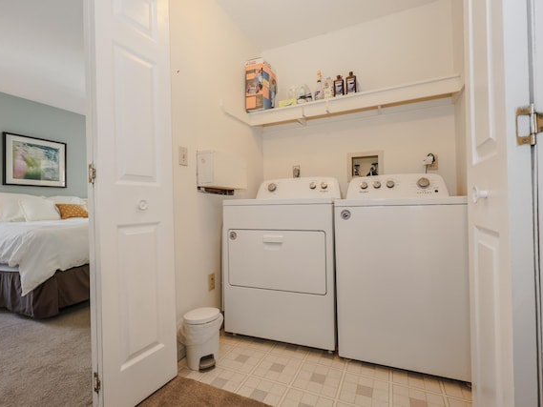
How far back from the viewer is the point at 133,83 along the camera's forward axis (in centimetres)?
117

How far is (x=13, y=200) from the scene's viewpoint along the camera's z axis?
3.47 m

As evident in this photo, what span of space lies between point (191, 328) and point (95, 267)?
584mm

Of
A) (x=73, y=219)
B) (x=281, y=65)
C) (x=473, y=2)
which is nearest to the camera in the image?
(x=473, y=2)

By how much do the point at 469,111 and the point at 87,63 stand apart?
4.73ft

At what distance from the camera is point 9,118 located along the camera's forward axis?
3815 mm

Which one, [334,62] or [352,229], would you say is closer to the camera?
[352,229]

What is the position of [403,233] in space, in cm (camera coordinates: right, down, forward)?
(66, 15, 129)

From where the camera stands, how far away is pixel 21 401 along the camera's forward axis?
121cm

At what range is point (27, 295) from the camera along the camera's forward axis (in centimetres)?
210

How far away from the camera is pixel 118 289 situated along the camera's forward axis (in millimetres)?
1095

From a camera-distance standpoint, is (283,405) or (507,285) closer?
(507,285)

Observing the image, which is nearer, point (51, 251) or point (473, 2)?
point (473, 2)

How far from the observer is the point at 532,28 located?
1.73ft

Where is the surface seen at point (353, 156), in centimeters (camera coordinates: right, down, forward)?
(67, -38, 209)

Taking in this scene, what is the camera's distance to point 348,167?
210cm

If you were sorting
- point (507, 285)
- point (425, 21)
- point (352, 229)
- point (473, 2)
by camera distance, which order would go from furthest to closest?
1. point (425, 21)
2. point (352, 229)
3. point (473, 2)
4. point (507, 285)

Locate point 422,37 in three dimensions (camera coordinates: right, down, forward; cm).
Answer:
(112, -123, 189)

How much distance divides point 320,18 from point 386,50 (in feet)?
1.87

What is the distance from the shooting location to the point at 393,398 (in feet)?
3.76

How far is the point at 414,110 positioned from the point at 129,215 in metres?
1.99

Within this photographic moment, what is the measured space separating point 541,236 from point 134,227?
4.36ft

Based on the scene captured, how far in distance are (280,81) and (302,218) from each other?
59.5 inches
